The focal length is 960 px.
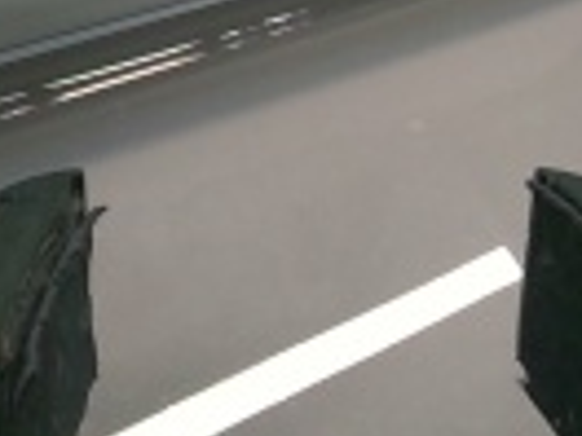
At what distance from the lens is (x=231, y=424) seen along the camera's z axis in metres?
0.13

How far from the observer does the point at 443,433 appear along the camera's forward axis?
0.448 ft

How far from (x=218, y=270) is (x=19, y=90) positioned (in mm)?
43

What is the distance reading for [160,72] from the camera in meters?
0.16

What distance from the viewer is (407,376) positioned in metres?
0.14

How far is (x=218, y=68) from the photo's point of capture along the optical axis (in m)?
0.16

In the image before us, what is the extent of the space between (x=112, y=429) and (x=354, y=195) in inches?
2.17

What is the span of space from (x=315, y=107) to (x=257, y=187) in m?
0.02

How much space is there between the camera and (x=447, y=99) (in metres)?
0.17

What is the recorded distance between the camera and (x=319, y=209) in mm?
152

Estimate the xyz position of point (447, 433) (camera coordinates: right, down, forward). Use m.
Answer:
(0.021, 0.030, 0.137)

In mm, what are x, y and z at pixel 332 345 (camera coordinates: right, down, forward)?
(6, 18, 139)

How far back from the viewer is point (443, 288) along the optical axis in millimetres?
150

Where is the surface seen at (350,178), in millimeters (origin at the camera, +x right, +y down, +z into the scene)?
(9, -7, 157)

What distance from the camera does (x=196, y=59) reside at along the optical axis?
0.16 meters
